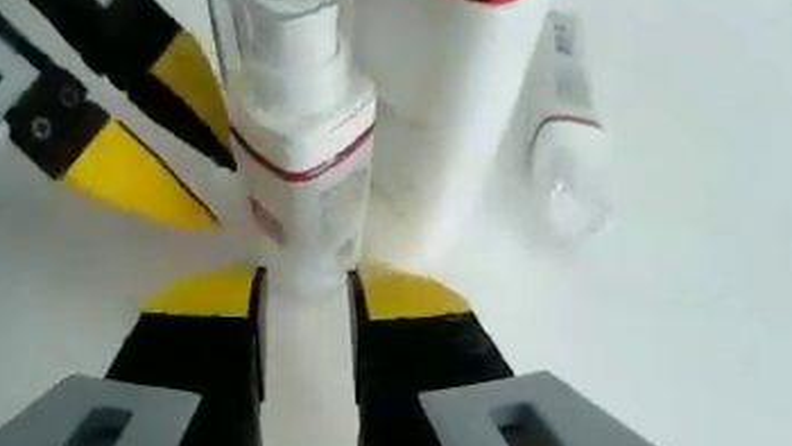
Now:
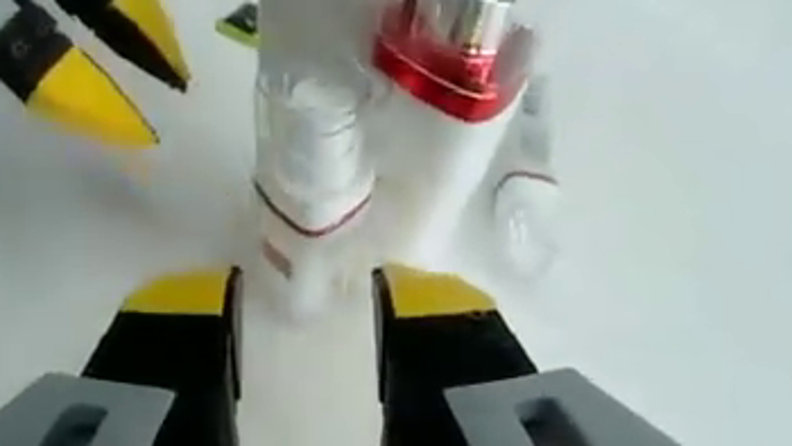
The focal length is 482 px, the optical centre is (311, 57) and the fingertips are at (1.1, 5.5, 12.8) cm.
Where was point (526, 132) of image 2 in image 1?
[561, 72]
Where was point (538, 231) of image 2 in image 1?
[585, 186]
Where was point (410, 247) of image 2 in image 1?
[433, 206]
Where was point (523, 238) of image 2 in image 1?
[565, 196]
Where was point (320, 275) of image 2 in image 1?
[321, 241]
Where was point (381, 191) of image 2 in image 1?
[389, 129]
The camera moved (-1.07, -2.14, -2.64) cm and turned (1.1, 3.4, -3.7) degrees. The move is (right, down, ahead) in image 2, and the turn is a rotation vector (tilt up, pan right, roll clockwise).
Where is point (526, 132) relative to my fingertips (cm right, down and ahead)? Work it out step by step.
In image 1: (561, 72)
Lens distortion: too large to triangulate
Depth by eye: about 23.2 cm
Right of the camera: about 11.2 cm
Down from the camera: about 3.9 cm
From the fingertips = (right, down, depth) - fingertips = (11.2, 3.9, 23.2) - (1.1, 5.5, 12.8) = (10.1, -1.6, 10.4) cm
If I closed now, would that point be between the fingertips? no
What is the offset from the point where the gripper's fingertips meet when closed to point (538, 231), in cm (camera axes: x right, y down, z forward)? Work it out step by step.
In image 1: (585, 186)
Lens distortion: too large to triangulate
Depth by eye: about 19.6 cm
Right of the camera: about 10.6 cm
Down from the camera: about 8.1 cm
From the fingertips = (right, down, depth) - fingertips = (10.6, 8.1, 19.6) - (1.1, 5.5, 12.8) = (9.5, 2.6, 6.8) cm
If I closed now, would that point be between the fingertips? no
